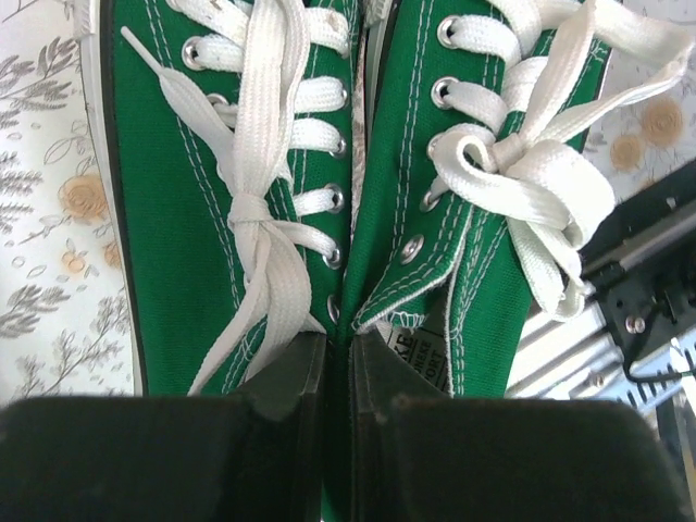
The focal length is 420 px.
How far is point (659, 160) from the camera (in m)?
0.339
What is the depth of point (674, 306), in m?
0.344
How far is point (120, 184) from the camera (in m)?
0.127
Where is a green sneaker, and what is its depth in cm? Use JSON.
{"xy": [225, 165], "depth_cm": 11.6}
